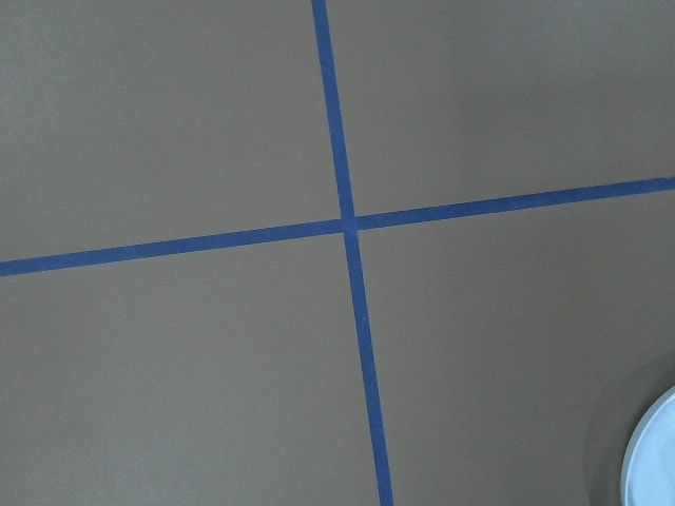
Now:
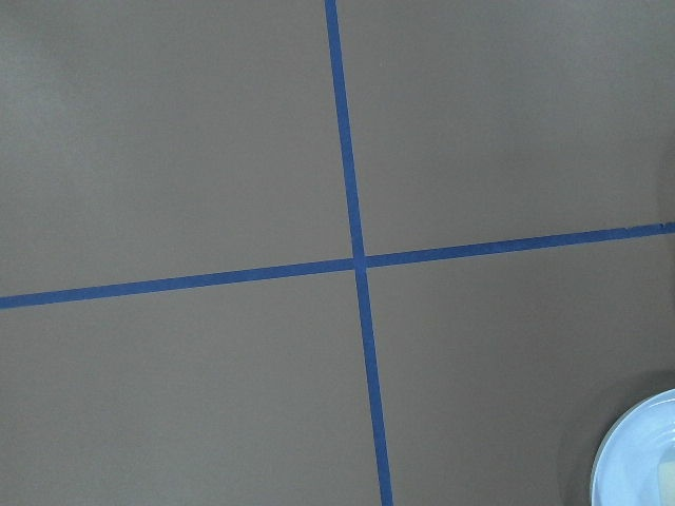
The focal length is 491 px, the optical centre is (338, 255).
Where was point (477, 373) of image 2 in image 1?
[489, 351]
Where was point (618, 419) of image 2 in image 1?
[653, 400]
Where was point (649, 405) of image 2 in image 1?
out of view
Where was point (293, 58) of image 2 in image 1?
out of view
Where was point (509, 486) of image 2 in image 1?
[528, 480]
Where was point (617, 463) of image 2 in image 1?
[651, 451]
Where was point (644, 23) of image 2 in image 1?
out of view
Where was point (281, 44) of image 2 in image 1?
out of view
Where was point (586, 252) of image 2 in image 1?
[617, 207]
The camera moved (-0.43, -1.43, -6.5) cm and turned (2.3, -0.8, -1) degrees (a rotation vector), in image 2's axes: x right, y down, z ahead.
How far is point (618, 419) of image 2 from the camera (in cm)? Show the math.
In image 1: (653, 400)
Lens distortion: small
Corrected for the turn = (653, 400) rotated by (-2.3, 0.8, 1) degrees = (664, 429)
Parallax in x = 664 − 618 = 46 px
Pixels from centre = 664 − 338 = 326 px
Depth = (focal length × move right − pixels from centre × move ahead) / parallax = (491 × (-0.43) − 326 × (-6.5)) / 46 = (-211.13 − (-2119)) / 46 = 1907.87 / 46 = 41.5 cm
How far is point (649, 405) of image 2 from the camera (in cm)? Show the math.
In image 1: out of view, so can't triangulate
Depth ≈ 40.7 cm
